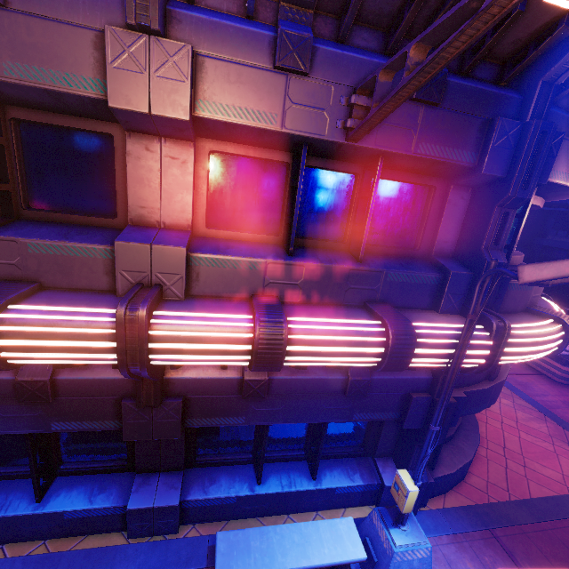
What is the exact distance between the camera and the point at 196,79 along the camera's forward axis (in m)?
3.34

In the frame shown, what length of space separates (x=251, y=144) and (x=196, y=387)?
3.82m

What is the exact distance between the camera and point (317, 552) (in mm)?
4711

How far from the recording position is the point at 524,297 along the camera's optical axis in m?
5.43

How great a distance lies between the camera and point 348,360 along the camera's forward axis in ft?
12.9

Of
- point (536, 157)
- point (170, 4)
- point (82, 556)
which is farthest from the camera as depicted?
point (82, 556)

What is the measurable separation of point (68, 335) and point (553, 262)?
16.6 ft

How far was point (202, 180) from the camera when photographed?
164 inches

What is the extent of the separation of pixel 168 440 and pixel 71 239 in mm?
3905

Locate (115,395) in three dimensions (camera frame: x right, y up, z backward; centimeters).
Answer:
(-260, -170, -438)

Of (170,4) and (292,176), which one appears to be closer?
(170,4)

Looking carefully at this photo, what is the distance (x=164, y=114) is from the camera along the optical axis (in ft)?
10.7

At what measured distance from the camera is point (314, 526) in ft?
16.7

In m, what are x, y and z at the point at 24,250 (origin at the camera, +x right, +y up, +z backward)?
(-3.26, 0.43, -3.56)

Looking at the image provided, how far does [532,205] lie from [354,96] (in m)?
4.87

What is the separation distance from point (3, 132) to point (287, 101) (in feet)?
11.7

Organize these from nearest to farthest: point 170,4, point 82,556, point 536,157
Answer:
point 170,4 → point 536,157 → point 82,556

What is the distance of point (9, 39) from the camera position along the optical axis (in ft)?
9.67

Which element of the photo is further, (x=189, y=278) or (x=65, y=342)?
(x=189, y=278)

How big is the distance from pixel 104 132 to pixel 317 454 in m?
6.60

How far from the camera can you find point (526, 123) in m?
4.04

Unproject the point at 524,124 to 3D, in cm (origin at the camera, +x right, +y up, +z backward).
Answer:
(343, 229, -406)

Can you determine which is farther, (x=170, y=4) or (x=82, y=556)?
(x=82, y=556)
